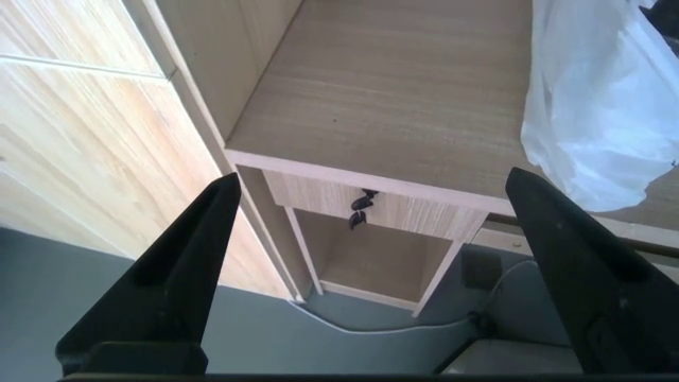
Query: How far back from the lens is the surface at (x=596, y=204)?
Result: approx. 32.7 cm
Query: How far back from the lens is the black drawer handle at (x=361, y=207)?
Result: approx. 43.4 cm
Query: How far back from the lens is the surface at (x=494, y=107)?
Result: approx. 43.3 cm
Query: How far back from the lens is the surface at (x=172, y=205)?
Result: approx. 56.6 cm
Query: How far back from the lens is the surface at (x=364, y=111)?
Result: approx. 43.7 cm
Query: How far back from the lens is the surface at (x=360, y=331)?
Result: approx. 99.4 cm
